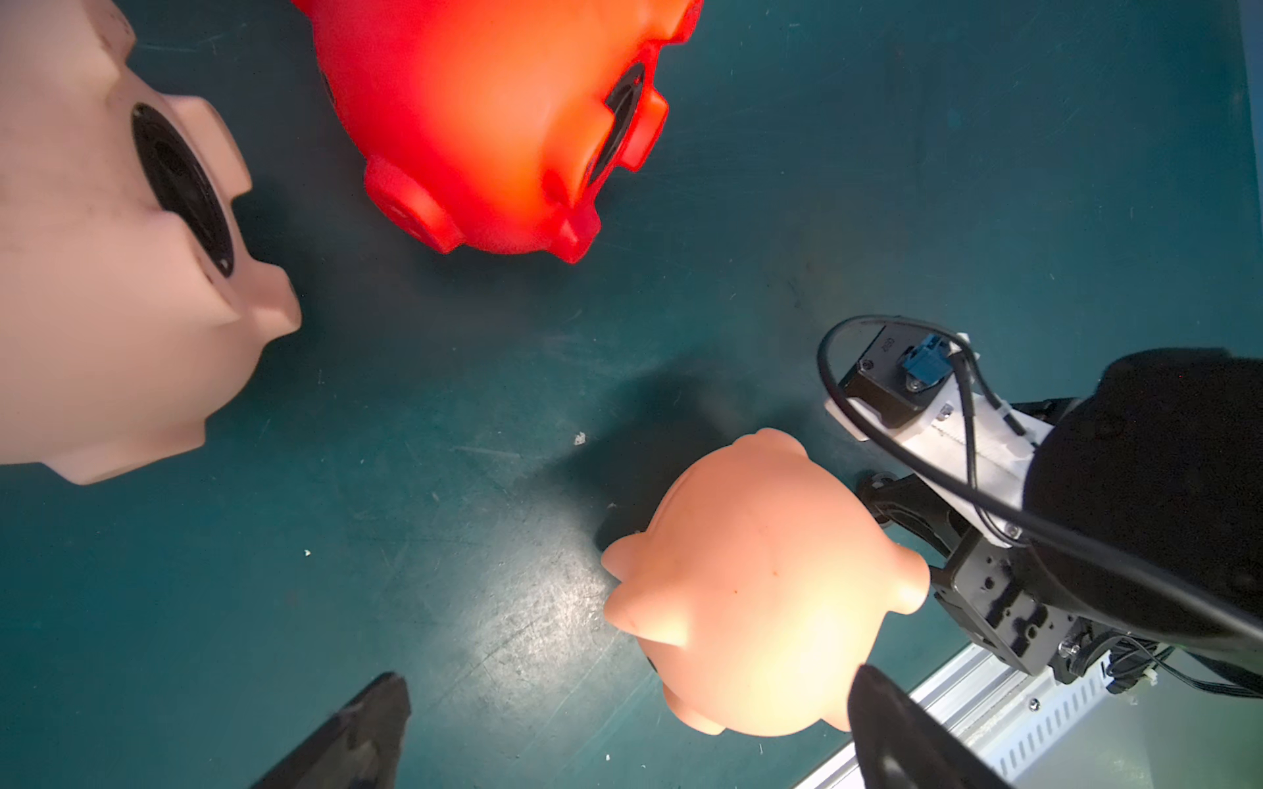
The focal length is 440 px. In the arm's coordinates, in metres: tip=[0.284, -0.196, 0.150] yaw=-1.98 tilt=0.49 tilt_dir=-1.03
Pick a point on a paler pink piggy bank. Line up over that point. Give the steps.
Paler pink piggy bank: at (102, 287)
Spot straight below the gripper: (546, 493)
Gap right in the image ≈ -0.108 m
Gap up in the image ≈ 0.075 m
Image right, in the arm's axes = (cos(yaw), sin(yaw)) = (cos(-1.98), sin(-1.98)) = (-0.398, -0.917)
Image up, in the arm's axes = (-sin(yaw), cos(yaw)) = (0.917, -0.398)
Move = gap right × image right + gap up × image up = -0.108 × (-0.398, -0.917) + 0.075 × (0.917, -0.398) = (0.112, 0.069) m
Target = tip + move = (0.284, -0.196) + (0.112, 0.069) = (0.396, -0.127) m
Distance to move = √(0.112² + 0.069²) = 0.132 m
Already lined up (within 0.02 m)? 0.132 ≥ 0.02, so no
